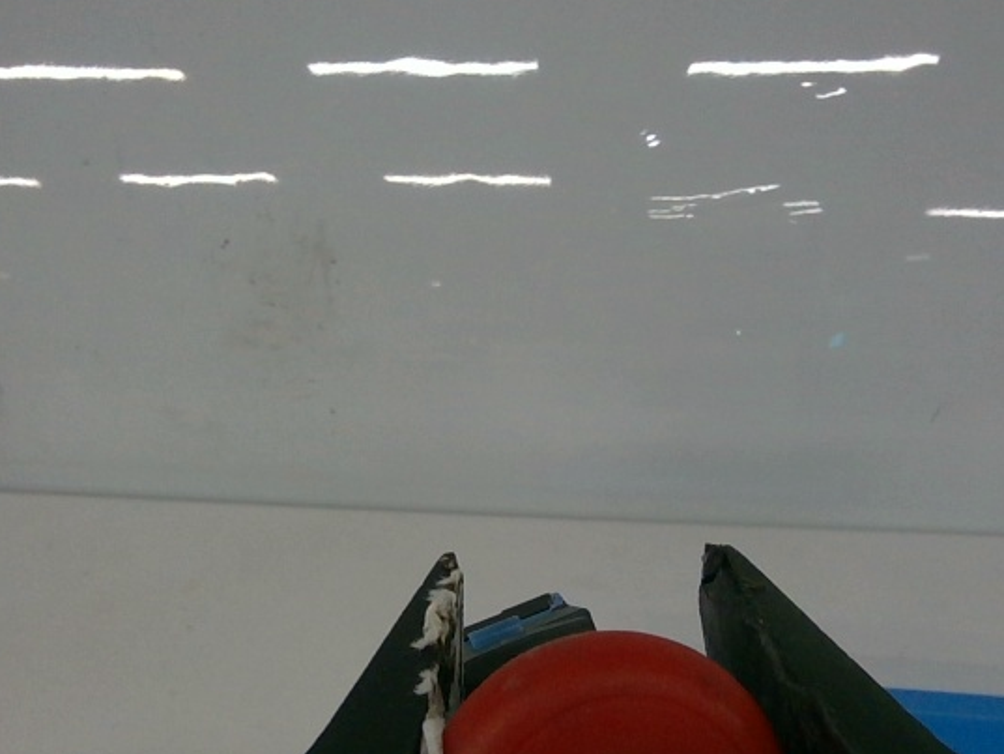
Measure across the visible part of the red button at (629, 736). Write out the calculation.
True span ≈ 3.1 cm
Edge pixels: (445, 736), (773, 736)
Apparent span = 773 - 445 = 328 px
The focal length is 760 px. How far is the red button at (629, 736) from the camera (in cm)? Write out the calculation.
Depth = focal length · true span / apparent span = 760 · 3.1 / 328 = 7.2 cm
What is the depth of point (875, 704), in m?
0.069
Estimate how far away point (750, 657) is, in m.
0.081
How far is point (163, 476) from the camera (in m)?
0.588
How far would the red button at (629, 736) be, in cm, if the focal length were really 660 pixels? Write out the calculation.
Depth = focal length · true span / apparent span = 660 · 3.1 / 328 = 6.2 cm
